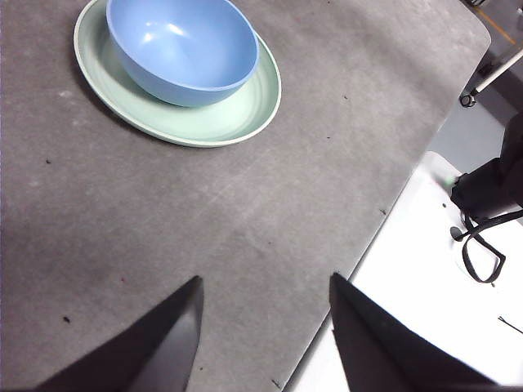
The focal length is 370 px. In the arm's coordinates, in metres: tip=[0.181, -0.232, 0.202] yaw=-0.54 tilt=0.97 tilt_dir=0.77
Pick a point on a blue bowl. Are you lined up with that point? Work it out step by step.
Blue bowl: pixel (181, 45)
Spot straight below the gripper: (179, 366)
Offset right in the image ≈ -0.041 m
Offset up in the image ≈ 0.313 m
Image right, in the arm's axes = (cos(yaw), sin(yaw)) = (cos(-0.54), sin(-0.54)) = (0.858, -0.514)
Image up, in the arm's axes = (-sin(yaw), cos(yaw)) = (0.514, 0.858)
Move = offset right · image right + offset up · image up = -0.041 · (0.858, -0.514) + 0.313 · (0.514, 0.858) = (0.126, 0.290) m
Goal = tip + move = (0.181, -0.232) + (0.126, 0.290) = (0.307, 0.058) m
Distance to move = √(0.126² + 0.290²) = 0.316 m
Lined up (within 0.02 m)? 0.316 ≥ 0.02, so no
